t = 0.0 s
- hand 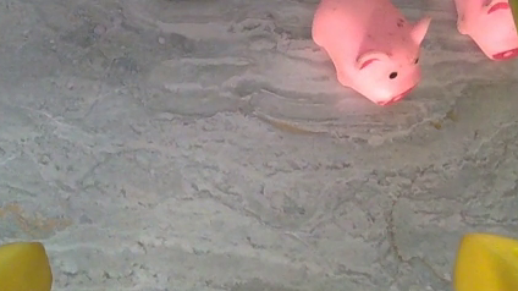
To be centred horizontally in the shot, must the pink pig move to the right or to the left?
left
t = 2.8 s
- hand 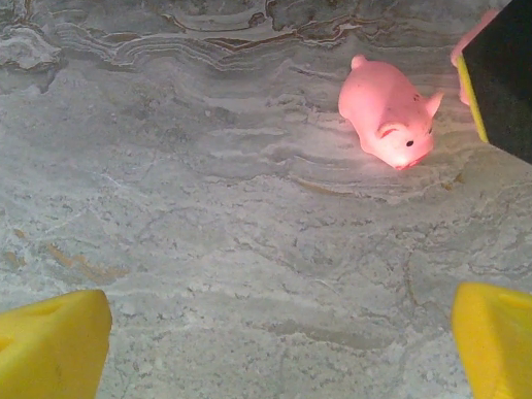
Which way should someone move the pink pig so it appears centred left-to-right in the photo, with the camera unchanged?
left
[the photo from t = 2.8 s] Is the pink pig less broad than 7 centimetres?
yes
